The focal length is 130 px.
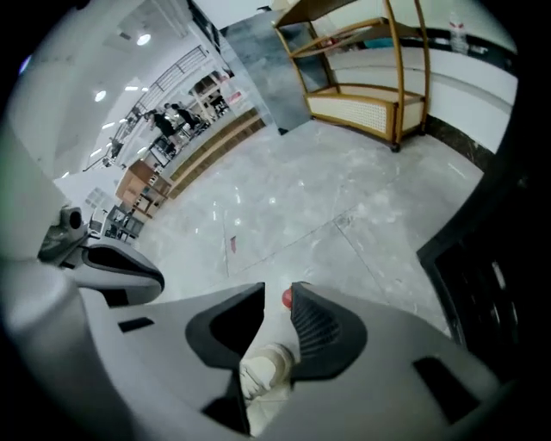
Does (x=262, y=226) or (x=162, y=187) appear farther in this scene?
(x=162, y=187)

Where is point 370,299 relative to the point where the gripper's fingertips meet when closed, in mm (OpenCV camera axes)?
(220, 131, 129)

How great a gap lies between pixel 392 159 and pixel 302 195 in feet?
1.274

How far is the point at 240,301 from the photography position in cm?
7.3

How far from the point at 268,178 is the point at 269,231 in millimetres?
304

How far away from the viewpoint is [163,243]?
88.9 cm

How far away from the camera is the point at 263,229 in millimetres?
481

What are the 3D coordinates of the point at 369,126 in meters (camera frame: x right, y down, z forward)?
(0.396, -0.404, 0.421)

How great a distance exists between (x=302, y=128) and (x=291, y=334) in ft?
3.566

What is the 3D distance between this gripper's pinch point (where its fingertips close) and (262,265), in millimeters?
316

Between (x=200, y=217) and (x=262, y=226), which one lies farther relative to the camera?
(x=200, y=217)

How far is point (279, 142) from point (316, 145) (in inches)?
12.32

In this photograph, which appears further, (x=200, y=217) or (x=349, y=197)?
(x=200, y=217)

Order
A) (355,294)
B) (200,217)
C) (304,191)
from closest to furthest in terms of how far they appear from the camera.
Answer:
(355,294)
(304,191)
(200,217)

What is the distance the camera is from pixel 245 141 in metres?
1.187

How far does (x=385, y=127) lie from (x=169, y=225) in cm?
163.6

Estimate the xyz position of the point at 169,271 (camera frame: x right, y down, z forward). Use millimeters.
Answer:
(-671, 321, 631)

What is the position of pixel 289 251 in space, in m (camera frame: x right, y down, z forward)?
(0.035, 0.096, 0.391)

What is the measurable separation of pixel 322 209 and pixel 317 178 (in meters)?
0.154

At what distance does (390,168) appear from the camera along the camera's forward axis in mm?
369

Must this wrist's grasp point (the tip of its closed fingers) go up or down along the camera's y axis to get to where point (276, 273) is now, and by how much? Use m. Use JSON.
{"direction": "down", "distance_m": 0.108}

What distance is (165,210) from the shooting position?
4.457 ft

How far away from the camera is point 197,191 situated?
3.462 feet

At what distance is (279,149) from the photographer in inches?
30.11

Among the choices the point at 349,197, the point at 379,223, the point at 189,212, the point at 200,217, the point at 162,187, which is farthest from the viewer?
the point at 162,187

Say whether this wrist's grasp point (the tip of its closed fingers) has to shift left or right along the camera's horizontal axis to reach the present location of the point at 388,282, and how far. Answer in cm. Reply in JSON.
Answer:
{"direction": "right", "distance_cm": 26.7}

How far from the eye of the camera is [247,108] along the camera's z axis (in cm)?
131.1
